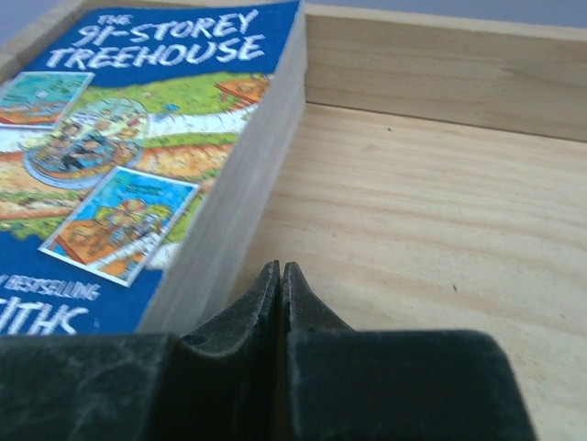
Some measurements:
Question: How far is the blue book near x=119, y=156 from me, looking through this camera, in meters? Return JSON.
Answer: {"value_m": 0.131}

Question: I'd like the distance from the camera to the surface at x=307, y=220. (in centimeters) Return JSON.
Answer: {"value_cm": 17.4}

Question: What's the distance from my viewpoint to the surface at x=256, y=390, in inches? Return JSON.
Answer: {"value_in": 2.5}

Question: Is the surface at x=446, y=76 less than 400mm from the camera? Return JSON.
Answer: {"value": true}

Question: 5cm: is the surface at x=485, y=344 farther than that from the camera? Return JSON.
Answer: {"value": false}

